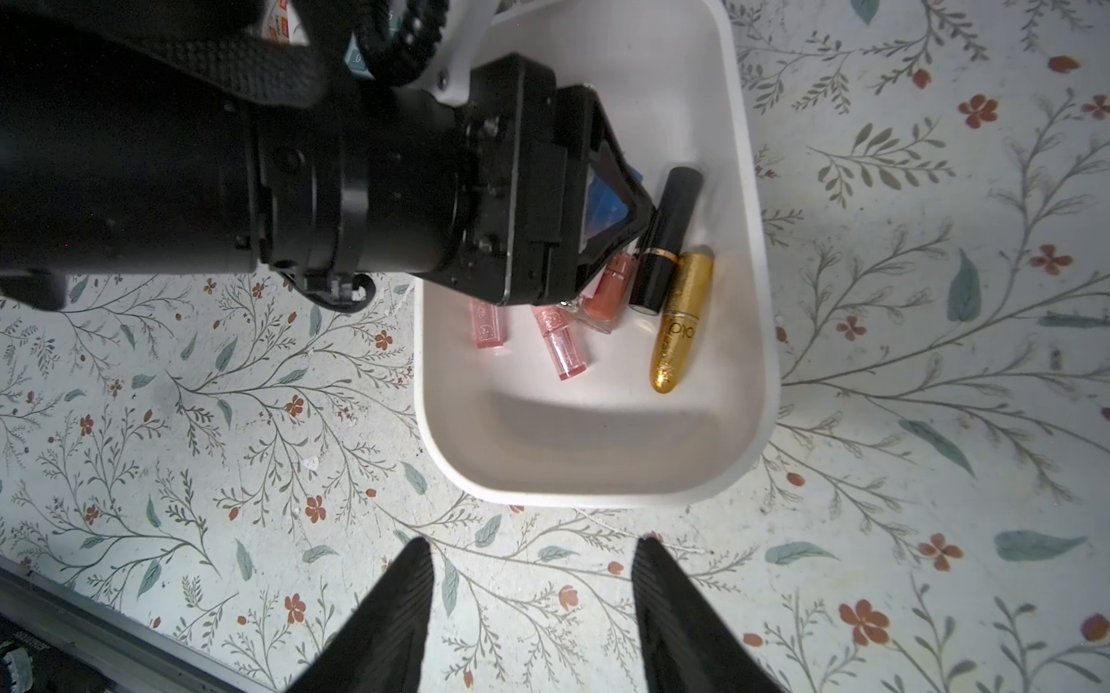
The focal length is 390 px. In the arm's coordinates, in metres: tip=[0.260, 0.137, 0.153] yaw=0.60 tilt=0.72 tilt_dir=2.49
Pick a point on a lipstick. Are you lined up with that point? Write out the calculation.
Lipstick: at (680, 321)
Spot straight below the gripper: (590, 502)
Offset right in the image ≈ 0.046 m
Offset up in the image ≈ 0.083 m
Image right, in the arm's axes = (cos(yaw), sin(yaw)) = (cos(0.60), sin(0.60)) = (0.825, 0.565)
Image up, in the arm's axes = (-sin(yaw), cos(yaw)) = (-0.565, 0.825)
Move = offset right · image right + offset up · image up = 0.046 · (0.825, 0.565) + 0.083 · (-0.565, 0.825) = (-0.009, 0.094) m
Target = tip + move = (0.260, 0.137) + (-0.009, 0.094) = (0.251, 0.231) m
Distance to move = √((-0.009)² + 0.094²) = 0.094 m
Lined up (within 0.02 m)? 0.094 ≥ 0.02, so no
